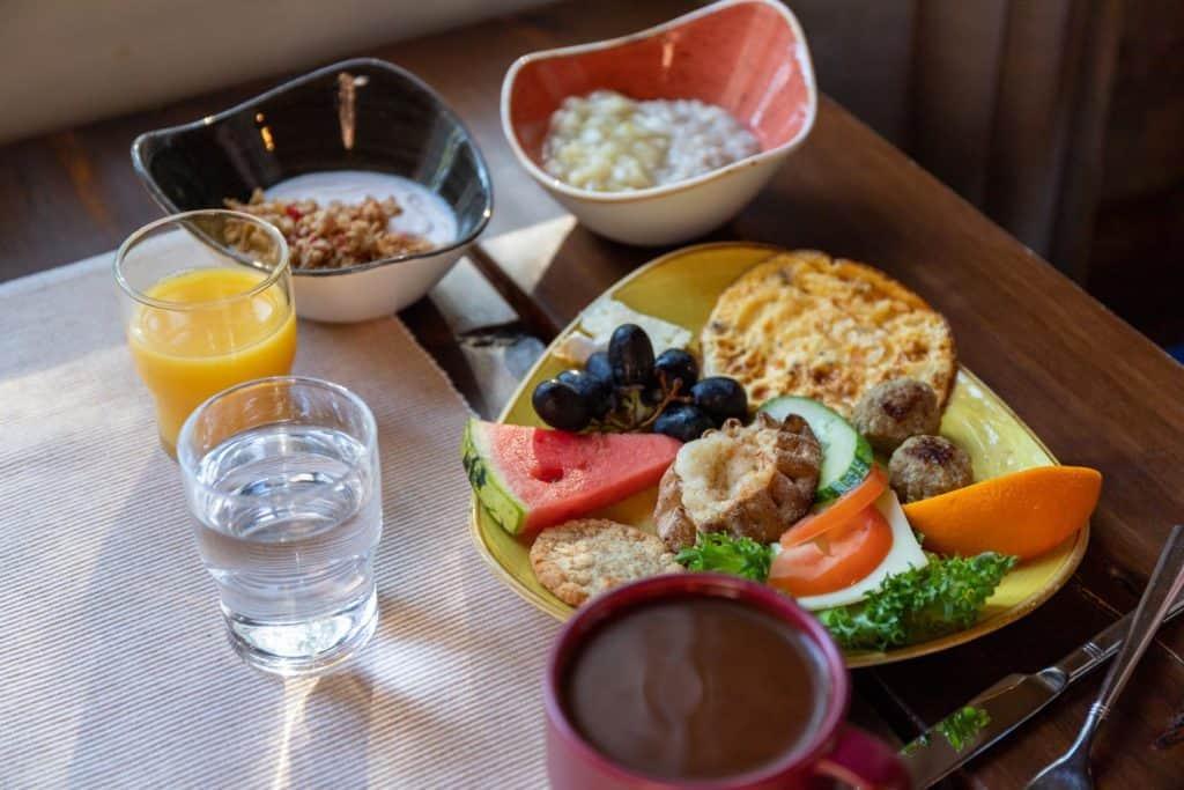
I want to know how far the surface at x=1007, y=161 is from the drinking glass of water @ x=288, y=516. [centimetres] 64.3 cm
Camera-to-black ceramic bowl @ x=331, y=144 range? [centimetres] 101.0 cm
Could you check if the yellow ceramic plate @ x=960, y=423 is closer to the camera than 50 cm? no
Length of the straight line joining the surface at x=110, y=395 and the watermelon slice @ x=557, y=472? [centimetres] 21.3 cm
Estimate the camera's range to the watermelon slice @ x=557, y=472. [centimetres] 80.7 cm
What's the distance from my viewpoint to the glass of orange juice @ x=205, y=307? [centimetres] 82.1 cm
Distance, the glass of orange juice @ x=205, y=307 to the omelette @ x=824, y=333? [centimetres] 25.8 cm
